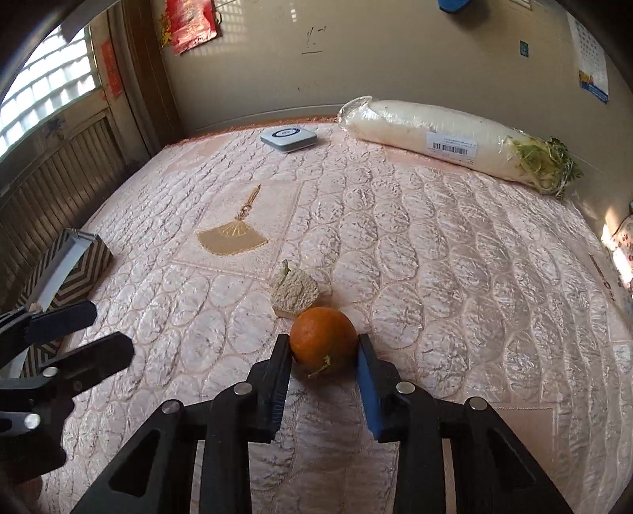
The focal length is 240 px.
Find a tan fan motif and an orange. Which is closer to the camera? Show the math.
Tan fan motif: pixel (234, 238), depth ≈ 19.7 cm
Orange: pixel (324, 339), depth ≈ 10.3 cm
Compare the depths: 10.3 < 19.7
Answer: orange
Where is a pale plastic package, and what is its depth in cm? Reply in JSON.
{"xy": [478, 143], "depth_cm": 19.3}
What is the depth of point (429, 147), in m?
0.23
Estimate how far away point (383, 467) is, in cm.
8.6
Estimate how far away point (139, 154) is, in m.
0.51
